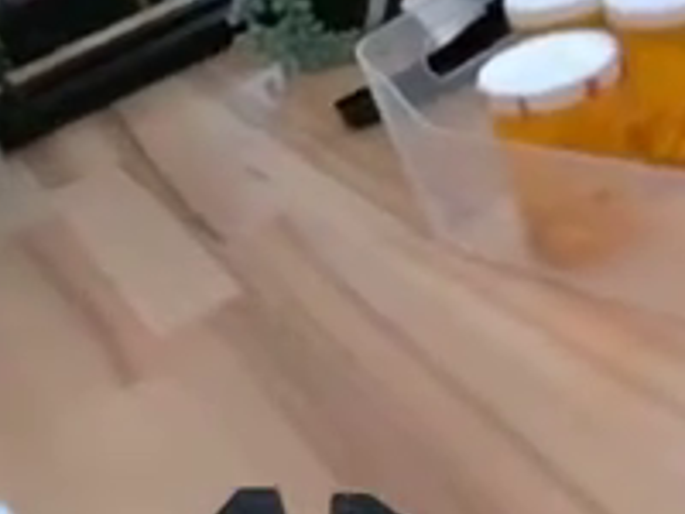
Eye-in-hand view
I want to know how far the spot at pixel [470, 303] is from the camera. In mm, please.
About 412 millimeters
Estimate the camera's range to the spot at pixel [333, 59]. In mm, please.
About 680 millimeters
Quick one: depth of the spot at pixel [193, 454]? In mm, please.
About 379 millimeters
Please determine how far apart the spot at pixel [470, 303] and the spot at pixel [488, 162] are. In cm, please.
About 5.2 centimeters
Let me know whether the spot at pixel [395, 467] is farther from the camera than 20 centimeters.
Yes
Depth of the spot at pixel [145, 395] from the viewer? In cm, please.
About 42.1 centimeters
